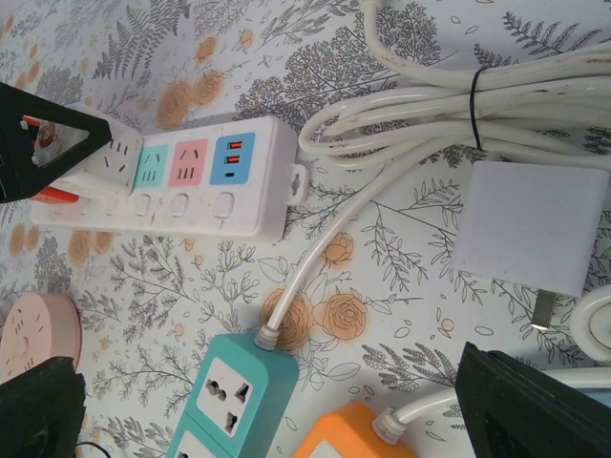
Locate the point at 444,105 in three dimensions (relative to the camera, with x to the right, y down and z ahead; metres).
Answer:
(0.064, -0.057, 0.196)

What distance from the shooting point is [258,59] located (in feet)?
1.026

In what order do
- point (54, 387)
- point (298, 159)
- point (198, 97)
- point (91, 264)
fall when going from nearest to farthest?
point (54, 387) → point (298, 159) → point (198, 97) → point (91, 264)

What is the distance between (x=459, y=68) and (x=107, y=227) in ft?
0.913

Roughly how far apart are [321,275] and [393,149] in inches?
3.33

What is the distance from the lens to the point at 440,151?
22.8 cm

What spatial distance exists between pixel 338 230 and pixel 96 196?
0.205m

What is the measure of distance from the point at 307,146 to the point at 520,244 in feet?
0.376

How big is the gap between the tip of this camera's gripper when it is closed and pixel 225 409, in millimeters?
159

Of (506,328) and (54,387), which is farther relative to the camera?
(506,328)

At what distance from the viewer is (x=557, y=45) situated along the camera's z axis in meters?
0.209

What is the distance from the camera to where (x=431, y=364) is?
0.690 ft

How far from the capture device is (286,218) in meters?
0.272

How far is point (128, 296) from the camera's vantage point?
1.119 feet

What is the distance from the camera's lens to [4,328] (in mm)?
390

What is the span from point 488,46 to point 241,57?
0.593 feet

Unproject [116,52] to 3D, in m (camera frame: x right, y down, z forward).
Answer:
(-0.204, -0.190, 0.426)

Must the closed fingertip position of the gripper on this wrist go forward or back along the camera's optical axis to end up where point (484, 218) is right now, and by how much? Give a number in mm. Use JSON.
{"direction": "forward", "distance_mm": 90}

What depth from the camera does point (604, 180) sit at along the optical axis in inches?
6.61

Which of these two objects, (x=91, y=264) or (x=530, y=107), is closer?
(x=530, y=107)

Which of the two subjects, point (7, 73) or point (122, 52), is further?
point (7, 73)

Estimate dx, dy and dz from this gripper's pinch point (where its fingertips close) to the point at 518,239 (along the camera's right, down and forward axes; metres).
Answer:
(0.094, -0.031, 0.082)

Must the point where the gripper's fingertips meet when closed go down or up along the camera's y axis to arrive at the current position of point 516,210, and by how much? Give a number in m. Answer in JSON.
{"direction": "up", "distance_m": 0.043}

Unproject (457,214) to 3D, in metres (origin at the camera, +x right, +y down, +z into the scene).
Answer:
(0.078, -0.008, 0.218)

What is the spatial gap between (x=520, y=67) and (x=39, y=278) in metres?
0.472

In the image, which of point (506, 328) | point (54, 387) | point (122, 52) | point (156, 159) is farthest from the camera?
point (122, 52)

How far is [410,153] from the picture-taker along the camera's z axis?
0.212 meters
